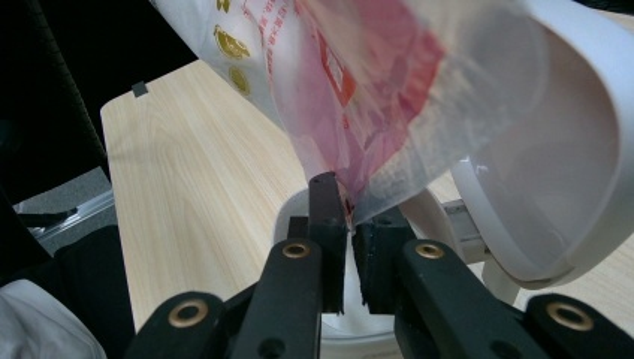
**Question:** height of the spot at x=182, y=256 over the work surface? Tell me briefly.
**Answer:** The spot at x=182, y=256 is 0.0 cm above the work surface.

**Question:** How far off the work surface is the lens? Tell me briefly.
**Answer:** The lens's height over the work surface is 21.9 cm.

